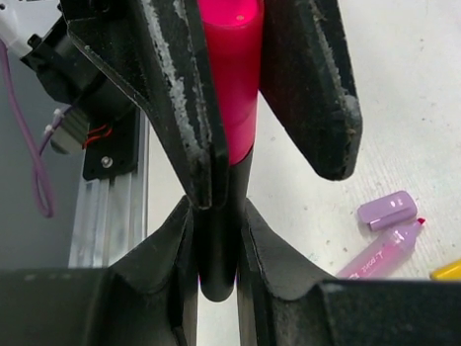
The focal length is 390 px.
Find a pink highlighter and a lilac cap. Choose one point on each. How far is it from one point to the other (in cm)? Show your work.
Pink highlighter: pixel (381, 258), depth ≈ 29.6 cm
Lilac cap: pixel (396, 208), depth ≈ 30.9 cm
Gap across the image ≈ 4.0 cm
Depth gap = 30.9 - 29.6 = 1.3 cm
Distance = √(gap across the image² + depth gap²) = √(4.0² + 1.3²) = 4.2 cm
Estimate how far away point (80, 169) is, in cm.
47.7
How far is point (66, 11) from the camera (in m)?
0.10
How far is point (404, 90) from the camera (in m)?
0.38
